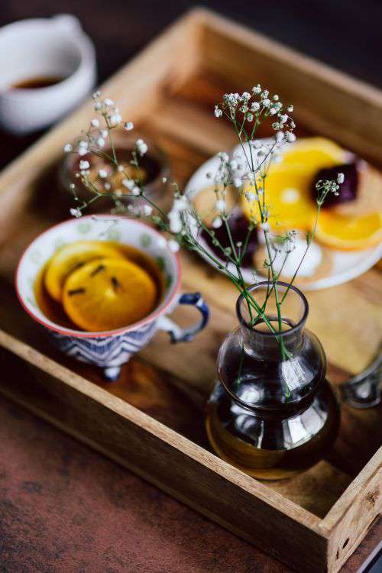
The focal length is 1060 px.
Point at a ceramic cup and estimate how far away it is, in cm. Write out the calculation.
Pixel: (122, 337)
Edge pixels: (27, 247), (192, 337)
Size in pixels = √((192 − 27)² + (337 − 247)²) = 188 px
Physical size ≈ 12.1 cm
Depth = focal length × physical size ÷ size in pixels = 1060 × 12.1 ÷ 188 = 68.2 cm
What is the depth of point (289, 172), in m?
0.791
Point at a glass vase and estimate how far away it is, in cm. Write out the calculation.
Pixel: (272, 390)
Edge pixels: (272, 285), (272, 479)
Size in pixels = 479 − 285 = 194 px
Physical size ≈ 11.1 cm
Depth = focal length × physical size ÷ size in pixels = 1060 × 11.1 ÷ 194 = 60.6 cm
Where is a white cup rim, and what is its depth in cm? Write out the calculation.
Pixel: (101, 333)
Edge pixels: (16, 292), (179, 284)
Size in pixels = √((179 − 16)² + (292 − 284)²) = 163 px
Physical size ≈ 10.1 cm
Depth = focal length × physical size ÷ size in pixels = 1060 × 10.1 ÷ 163 = 65.7 cm
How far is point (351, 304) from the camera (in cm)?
72.9
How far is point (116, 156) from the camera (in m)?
0.805
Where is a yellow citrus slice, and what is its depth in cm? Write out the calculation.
Pixel: (296, 182)
Edge pixels: (269, 222), (327, 139)
Size in pixels = √((327 − 269)² + (222 − 139)²) = 101 px
Physical size ≈ 7.5 cm
Depth = focal length × physical size ÷ size in pixels = 1060 × 7.5 ÷ 101 = 78.7 cm
